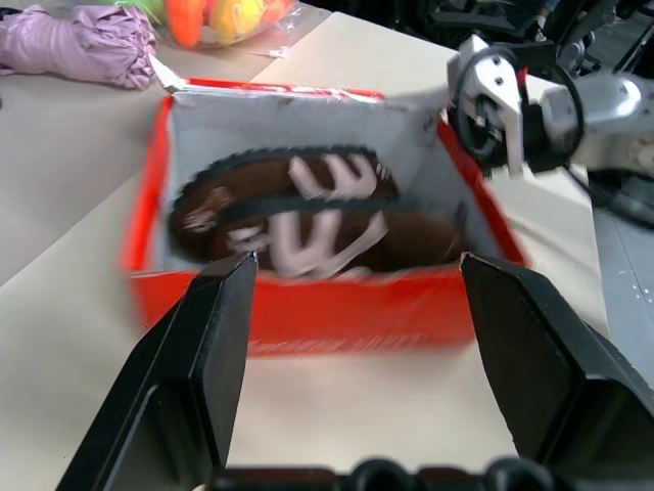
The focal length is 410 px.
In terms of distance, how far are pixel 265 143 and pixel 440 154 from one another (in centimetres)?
12.7

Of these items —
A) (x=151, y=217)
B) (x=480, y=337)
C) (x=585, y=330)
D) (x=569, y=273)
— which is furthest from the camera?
(x=569, y=273)

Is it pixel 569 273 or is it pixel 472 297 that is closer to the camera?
pixel 472 297

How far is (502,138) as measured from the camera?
0.256 meters

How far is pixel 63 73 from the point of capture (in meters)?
0.346

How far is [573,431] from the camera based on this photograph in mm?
64

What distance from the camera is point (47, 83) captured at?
359 millimetres

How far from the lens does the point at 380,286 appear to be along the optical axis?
188mm

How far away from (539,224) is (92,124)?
393mm

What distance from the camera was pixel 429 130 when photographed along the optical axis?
11.78 inches

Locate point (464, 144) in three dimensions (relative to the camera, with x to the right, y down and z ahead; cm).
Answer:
(9.0, -6.7, 26.5)

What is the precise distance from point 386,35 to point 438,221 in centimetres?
45.7

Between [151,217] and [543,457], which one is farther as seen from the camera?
[151,217]

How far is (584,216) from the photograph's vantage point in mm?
369

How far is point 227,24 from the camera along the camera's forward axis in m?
0.414

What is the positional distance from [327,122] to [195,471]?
0.253m

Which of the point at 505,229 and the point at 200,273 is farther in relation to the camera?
the point at 505,229

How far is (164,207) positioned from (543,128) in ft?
0.798

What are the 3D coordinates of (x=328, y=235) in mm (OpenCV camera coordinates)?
(0, -6, 214)

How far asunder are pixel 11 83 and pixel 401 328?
1.291 ft

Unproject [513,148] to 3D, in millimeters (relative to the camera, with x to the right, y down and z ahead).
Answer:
(118, -62, 255)

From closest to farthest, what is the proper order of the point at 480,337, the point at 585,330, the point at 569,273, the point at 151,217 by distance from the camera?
the point at 585,330, the point at 480,337, the point at 151,217, the point at 569,273

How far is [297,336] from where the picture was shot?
215 millimetres
